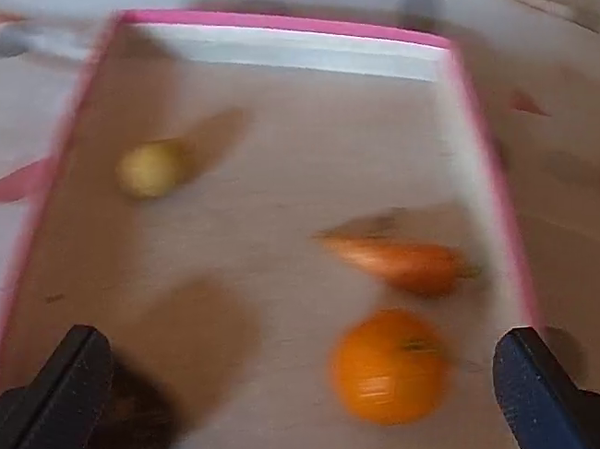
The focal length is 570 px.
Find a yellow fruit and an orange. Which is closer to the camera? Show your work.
Yellow fruit: at (154, 168), depth ≈ 23.3 cm
Orange: at (390, 363), depth ≈ 17.4 cm
Compare the depths: 17.4 < 23.3
Closer: orange
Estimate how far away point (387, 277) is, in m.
0.226
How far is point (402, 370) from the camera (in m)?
0.173
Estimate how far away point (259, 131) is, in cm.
28.1
